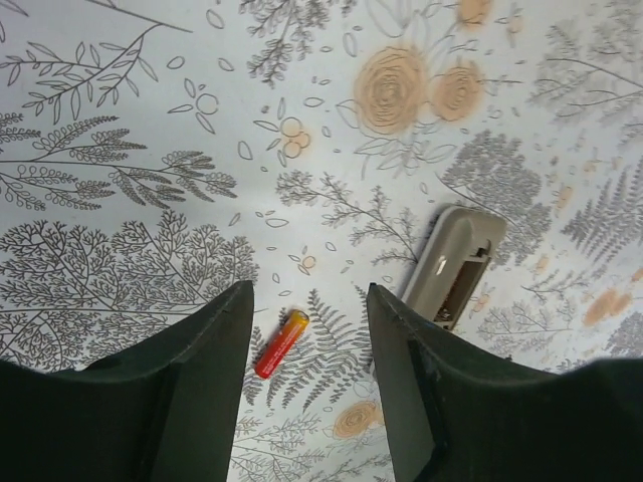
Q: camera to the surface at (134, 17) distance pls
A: about 129 millimetres
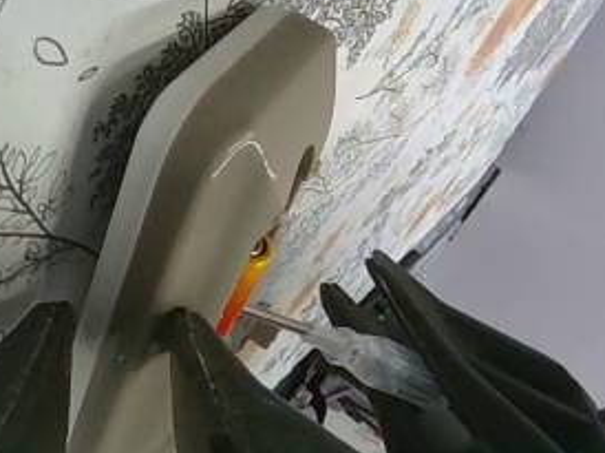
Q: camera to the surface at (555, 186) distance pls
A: about 846 millimetres
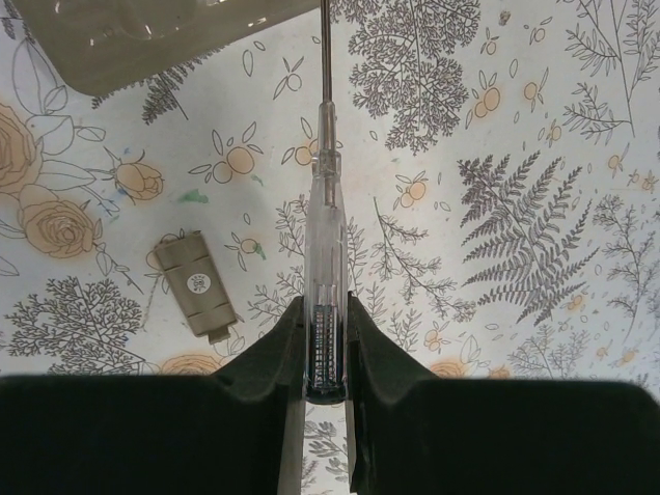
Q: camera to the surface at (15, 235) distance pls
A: about 169 millimetres
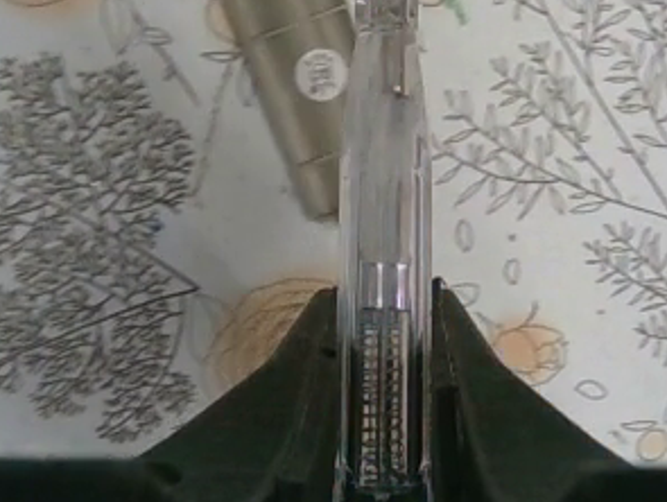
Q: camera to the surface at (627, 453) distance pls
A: about 230 millimetres
